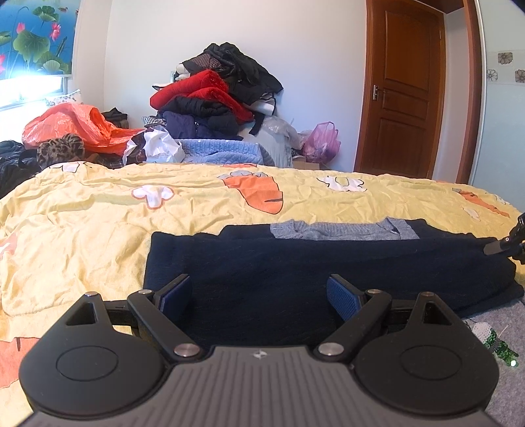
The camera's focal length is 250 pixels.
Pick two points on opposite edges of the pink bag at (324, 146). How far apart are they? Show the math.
True span ≈ 28.8 cm
Edge pixels: (309, 132), (335, 156)
Apparent span = √((335 - 309)² + (156 - 132)²) = 35 px
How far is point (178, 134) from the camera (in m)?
1.36
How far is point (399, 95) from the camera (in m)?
1.88
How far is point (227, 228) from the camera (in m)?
0.27
